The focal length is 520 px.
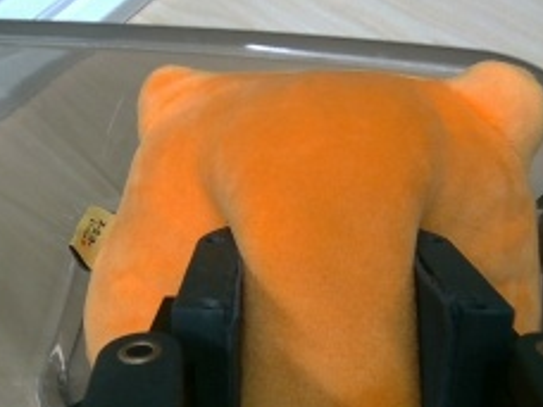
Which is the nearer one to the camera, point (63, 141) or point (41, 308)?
point (41, 308)

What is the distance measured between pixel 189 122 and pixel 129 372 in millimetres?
73

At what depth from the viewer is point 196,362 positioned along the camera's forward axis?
0.243 feet

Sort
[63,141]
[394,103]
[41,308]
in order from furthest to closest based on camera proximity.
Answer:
[63,141], [41,308], [394,103]

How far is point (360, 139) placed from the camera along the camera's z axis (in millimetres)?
94

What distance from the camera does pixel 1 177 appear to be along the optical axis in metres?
0.32

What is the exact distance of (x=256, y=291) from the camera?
85 mm

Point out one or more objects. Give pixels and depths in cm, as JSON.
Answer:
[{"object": "orange plush toy", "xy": [332, 222], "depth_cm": 8.7}]

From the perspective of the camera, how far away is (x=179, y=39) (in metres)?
0.17

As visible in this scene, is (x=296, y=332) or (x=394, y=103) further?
(x=394, y=103)

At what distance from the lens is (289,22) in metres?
0.32

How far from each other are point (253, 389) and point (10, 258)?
10.21 inches

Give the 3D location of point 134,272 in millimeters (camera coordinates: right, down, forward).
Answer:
(-28, 14, 106)

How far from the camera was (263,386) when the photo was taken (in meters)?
0.08

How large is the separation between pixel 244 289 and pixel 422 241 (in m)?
0.03

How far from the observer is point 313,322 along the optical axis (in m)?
0.08

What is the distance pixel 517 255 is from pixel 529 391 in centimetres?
5.4

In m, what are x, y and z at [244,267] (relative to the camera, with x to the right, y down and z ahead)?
(-0.005, 0.011, 0.088)
